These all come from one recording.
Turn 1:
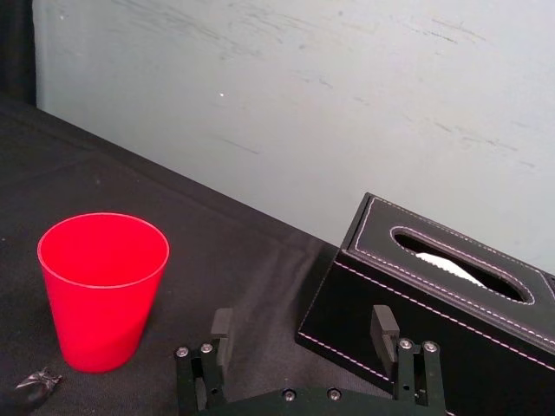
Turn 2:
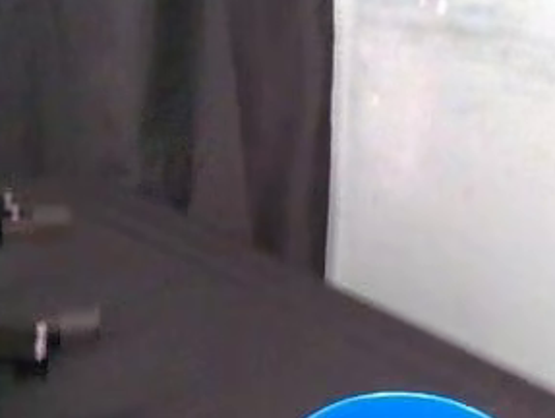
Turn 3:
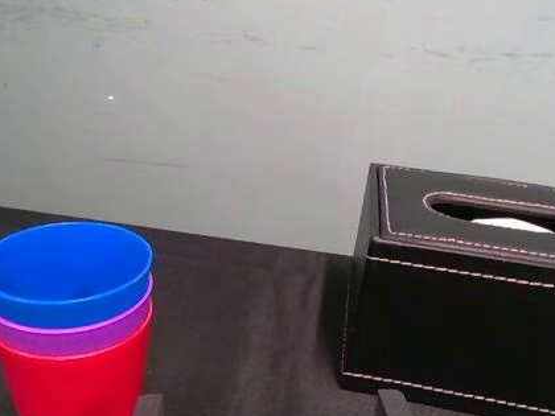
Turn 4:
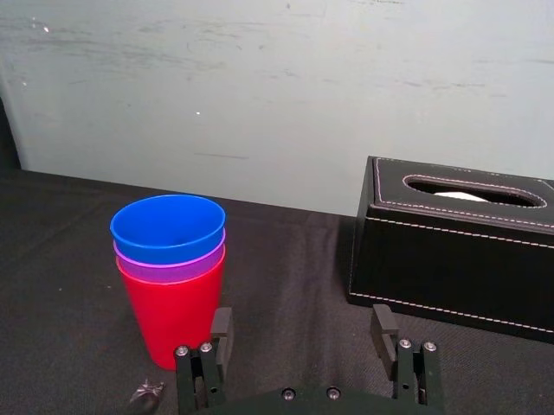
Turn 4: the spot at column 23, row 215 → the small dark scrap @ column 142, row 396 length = 297 mm
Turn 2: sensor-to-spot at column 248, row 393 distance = 457 mm
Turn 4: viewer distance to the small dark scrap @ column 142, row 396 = 206 mm
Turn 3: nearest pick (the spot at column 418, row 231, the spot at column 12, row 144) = the spot at column 418, row 231
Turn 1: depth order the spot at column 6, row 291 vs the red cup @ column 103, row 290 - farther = the spot at column 6, row 291
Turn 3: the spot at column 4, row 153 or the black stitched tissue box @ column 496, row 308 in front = the black stitched tissue box @ column 496, row 308
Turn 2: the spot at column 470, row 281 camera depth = 843 mm
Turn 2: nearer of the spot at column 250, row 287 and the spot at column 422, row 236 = the spot at column 250, row 287
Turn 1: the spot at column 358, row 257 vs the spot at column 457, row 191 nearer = the spot at column 358, row 257
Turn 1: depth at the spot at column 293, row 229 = 417 mm
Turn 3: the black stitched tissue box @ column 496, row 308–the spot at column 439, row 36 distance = 475 mm
